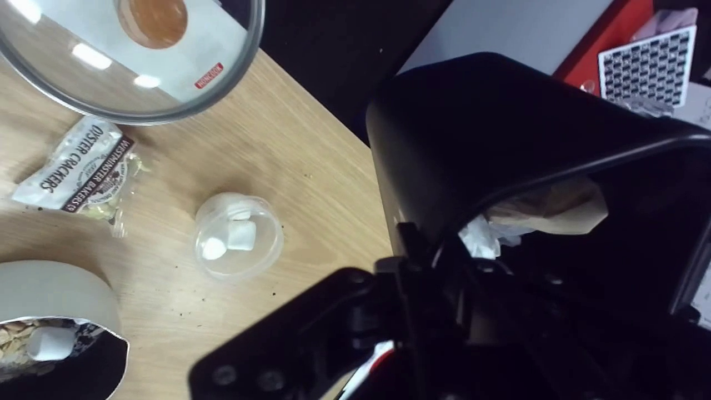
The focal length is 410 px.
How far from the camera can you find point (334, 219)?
0.569 metres

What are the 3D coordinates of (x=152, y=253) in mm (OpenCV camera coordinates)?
(-221, 56, 443)

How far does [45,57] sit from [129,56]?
0.048 m

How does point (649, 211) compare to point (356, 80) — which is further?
point (356, 80)

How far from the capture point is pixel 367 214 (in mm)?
603

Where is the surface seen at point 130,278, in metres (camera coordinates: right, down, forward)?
(-0.246, 0.083, 0.444)

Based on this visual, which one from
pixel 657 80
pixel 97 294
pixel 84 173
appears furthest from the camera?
pixel 657 80

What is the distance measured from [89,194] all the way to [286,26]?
1.004m

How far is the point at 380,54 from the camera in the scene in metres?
1.435

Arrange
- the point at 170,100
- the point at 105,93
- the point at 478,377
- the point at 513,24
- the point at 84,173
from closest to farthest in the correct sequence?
1. the point at 478,377
2. the point at 105,93
3. the point at 170,100
4. the point at 84,173
5. the point at 513,24

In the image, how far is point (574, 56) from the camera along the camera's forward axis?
3.654 ft

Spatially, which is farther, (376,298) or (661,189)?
(661,189)

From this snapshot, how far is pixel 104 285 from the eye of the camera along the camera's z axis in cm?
41.4

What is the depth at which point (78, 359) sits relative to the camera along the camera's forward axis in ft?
1.470

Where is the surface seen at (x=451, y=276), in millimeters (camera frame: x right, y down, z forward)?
(33, 26, 142)

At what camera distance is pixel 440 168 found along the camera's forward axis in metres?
0.158

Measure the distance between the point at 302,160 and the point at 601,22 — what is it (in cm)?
102.0

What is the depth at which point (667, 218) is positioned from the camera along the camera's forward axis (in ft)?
0.592

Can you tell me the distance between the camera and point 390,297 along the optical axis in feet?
0.401

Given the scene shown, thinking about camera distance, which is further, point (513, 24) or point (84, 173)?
point (513, 24)

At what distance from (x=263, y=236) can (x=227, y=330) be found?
0.684 feet

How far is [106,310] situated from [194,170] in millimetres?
155
